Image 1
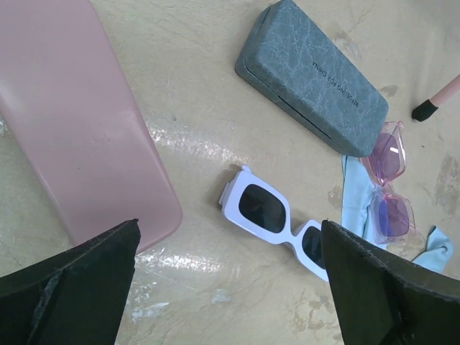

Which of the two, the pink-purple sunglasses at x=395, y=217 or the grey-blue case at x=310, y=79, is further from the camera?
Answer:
the pink-purple sunglasses
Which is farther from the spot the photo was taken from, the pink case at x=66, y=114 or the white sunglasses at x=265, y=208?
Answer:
the white sunglasses
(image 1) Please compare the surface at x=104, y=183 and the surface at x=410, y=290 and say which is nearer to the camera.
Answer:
the surface at x=410, y=290
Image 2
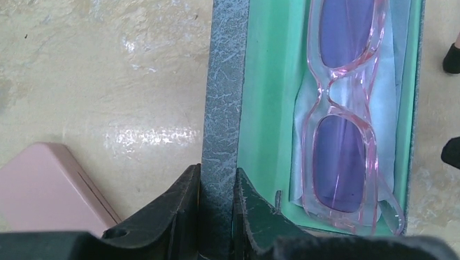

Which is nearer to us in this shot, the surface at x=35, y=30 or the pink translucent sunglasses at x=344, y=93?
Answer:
the pink translucent sunglasses at x=344, y=93
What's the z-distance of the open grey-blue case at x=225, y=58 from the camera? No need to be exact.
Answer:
5 inches
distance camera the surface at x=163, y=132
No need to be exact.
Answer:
12 inches
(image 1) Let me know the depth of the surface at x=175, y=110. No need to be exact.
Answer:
9 inches
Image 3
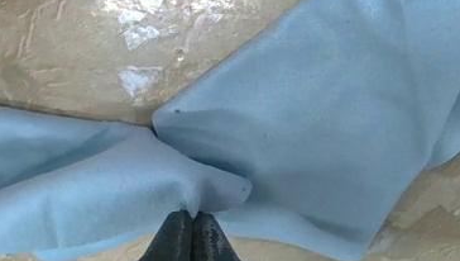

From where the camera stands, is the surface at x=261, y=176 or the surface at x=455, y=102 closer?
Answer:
the surface at x=455, y=102
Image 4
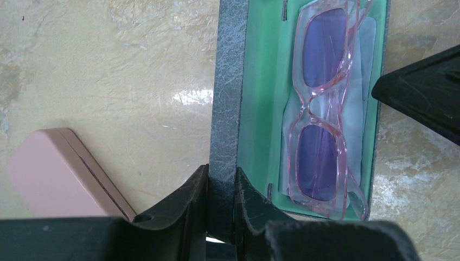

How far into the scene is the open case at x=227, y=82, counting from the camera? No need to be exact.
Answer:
5 inches
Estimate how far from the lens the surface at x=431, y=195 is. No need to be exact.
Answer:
7 inches
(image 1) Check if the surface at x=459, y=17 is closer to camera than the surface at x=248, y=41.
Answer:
no
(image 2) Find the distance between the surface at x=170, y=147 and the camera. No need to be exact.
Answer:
11 inches
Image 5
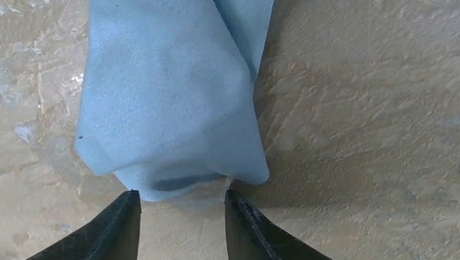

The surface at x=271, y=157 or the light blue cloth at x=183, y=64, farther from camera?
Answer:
the surface at x=271, y=157
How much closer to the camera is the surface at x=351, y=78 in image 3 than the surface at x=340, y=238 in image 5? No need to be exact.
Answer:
1 inch
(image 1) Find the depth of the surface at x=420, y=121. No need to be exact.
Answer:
15 inches
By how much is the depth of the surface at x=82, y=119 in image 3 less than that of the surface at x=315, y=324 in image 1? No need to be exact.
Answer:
6 inches
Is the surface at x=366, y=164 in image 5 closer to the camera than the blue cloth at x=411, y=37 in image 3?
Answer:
no
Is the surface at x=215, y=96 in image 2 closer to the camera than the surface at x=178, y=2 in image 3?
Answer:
yes
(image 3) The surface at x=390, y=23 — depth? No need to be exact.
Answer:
4 inches
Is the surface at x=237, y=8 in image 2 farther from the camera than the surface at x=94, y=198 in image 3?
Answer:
no
